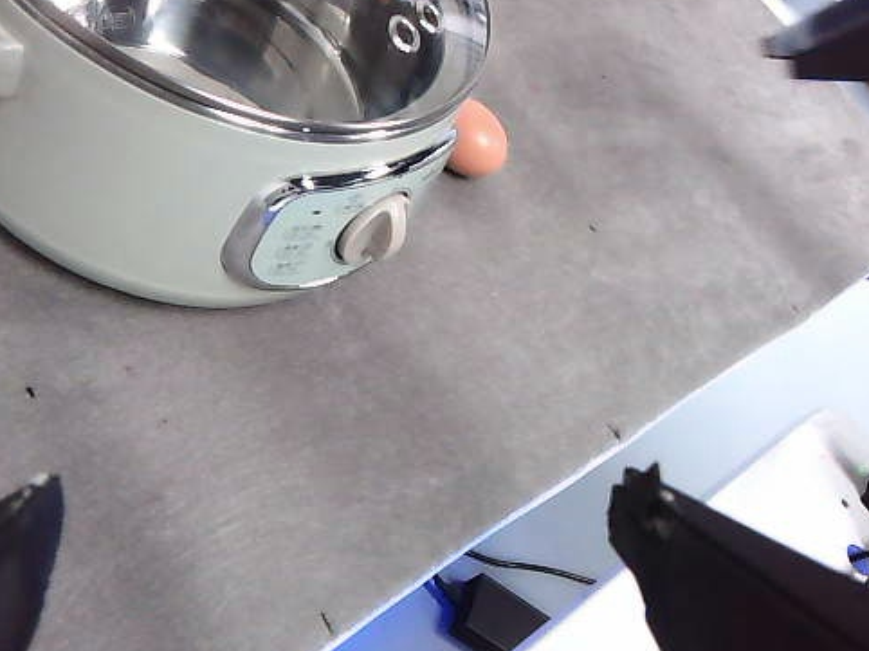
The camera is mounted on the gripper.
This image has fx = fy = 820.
The horizontal direction the egg at x=482, y=139 must move in the image to reach the pot at x=197, y=98 is left.
Pushing the pot at x=197, y=98 to the lid at x=282, y=17 moves it, in depth from the camera, farther
Relative to the pot at x=197, y=98, the egg at x=482, y=139 in camera depth is farther.
Compared with the egg at x=482, y=139, the lid at x=282, y=17 sits to the left in the photo.
Vertical direction of the lid at x=282, y=17 from the egg at x=482, y=139 in the frame: up
